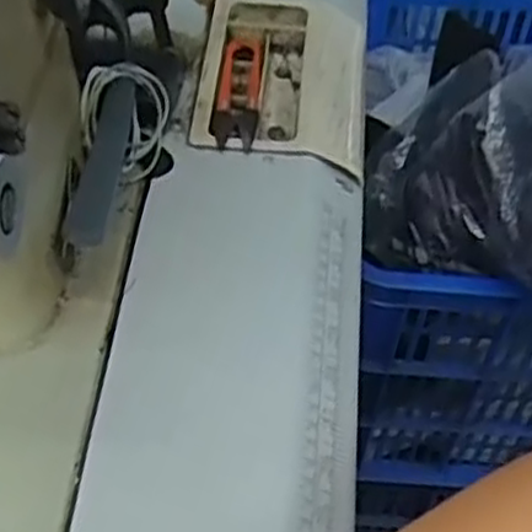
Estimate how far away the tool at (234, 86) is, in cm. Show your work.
Edge pixels: (242, 34), (223, 148)
Physical size across the view ≈ 7.0 cm
Size in the image = √((242 − 223)² + (148 − 34)²) = 116 px
Focal length ≈ 880 px
Distance = focal length × physical size ÷ size in the image = 880 × 7.0 ÷ 116 = 53.1 cm
